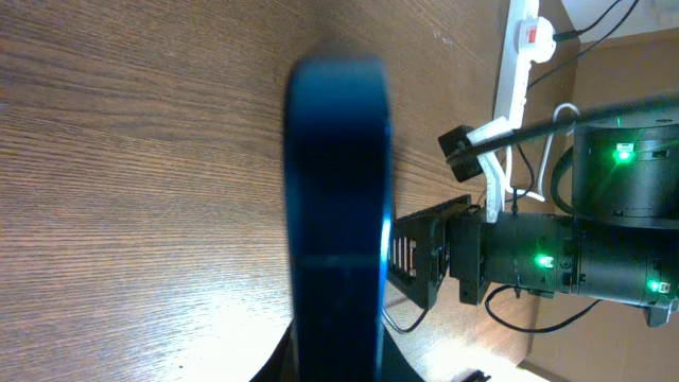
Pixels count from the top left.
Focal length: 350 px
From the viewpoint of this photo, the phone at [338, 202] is 0.047 meters away.
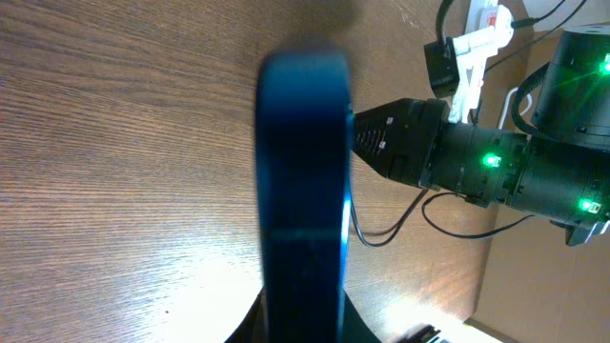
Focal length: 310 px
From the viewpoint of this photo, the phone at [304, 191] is 0.048 meters away.
